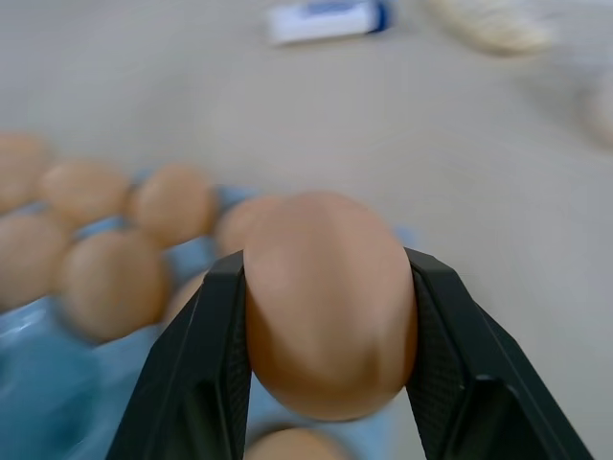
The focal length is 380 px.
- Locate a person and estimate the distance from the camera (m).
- I can't spot any person.
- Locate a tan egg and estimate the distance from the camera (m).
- <328, 305>, 0.07 meters
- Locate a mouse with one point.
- The camera can't see the mouse from here.
